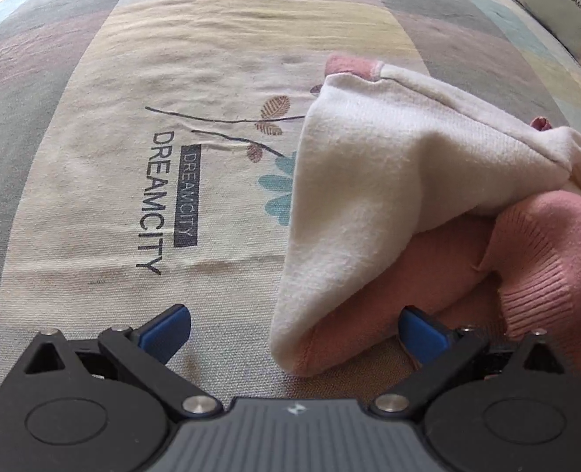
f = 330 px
How far into the scene is the patchwork bed sheet seen at (x=102, y=109), counting from the camera? Use centimeters. Roughly is fine.
21 cm
I'd like to know the distance between the patchwork bed sheet seen at (x=102, y=109) and the surface at (x=41, y=264). Use centimeters. Roughly is fine.
13 cm
More than 6 cm between the camera and the surface at (x=480, y=372)?
yes
Is the surface at (x=149, y=362) more remote from the camera than the surface at (x=409, y=61)?
no
What's the depth to the surface at (x=519, y=42)? Use centimeters. Roughly is fine.
40 cm
From the camera's point of view, is the surface at (x=290, y=74) or the surface at (x=41, y=264) farther away?
the surface at (x=290, y=74)
